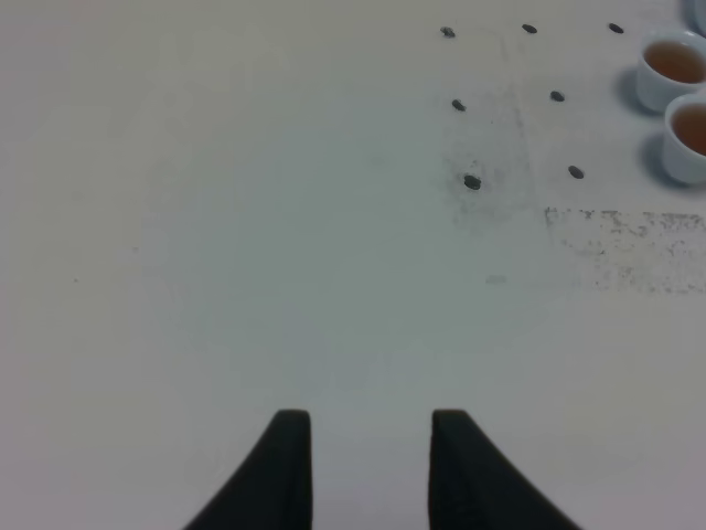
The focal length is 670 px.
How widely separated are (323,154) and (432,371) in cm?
16.6

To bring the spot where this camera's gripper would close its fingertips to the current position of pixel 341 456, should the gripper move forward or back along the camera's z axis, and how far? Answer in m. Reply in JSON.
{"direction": "forward", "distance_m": 0.213}

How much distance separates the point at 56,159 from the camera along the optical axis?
1.390ft

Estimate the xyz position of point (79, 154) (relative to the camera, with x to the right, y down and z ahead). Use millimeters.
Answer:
(-177, -73, 428)

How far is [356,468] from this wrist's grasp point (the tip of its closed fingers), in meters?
0.222

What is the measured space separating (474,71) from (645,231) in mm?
170

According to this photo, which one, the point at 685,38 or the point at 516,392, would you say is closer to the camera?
the point at 516,392

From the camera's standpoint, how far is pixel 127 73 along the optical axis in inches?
18.45

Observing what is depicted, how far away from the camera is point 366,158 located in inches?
17.51

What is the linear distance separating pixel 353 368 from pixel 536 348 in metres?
0.105

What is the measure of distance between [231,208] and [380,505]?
198mm

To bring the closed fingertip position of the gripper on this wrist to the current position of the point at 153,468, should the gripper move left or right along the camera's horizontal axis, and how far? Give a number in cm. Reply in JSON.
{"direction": "left", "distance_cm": 10.3}

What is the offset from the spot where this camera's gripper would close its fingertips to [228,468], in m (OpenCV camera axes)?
(-0.067, 0.068, 0.206)

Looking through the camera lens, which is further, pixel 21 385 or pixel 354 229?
pixel 354 229

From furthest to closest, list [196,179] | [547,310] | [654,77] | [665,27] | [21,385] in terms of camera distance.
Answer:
[665,27] > [654,77] > [196,179] > [547,310] > [21,385]

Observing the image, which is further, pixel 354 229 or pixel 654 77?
pixel 654 77

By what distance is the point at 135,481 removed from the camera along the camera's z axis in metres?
0.323

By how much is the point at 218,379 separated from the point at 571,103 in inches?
12.47

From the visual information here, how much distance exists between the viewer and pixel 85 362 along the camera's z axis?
1.161ft

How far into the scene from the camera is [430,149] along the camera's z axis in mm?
453

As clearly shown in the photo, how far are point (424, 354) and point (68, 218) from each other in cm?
22.5

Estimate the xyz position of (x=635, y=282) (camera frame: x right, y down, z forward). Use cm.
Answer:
(16.8, 0.8, 40.9)

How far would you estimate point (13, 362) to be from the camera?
351 millimetres

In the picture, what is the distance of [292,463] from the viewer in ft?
0.321

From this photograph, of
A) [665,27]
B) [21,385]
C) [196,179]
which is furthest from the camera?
[665,27]

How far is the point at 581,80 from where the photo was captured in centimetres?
49.9

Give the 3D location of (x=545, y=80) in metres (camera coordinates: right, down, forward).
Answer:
(0.137, -0.139, 0.497)
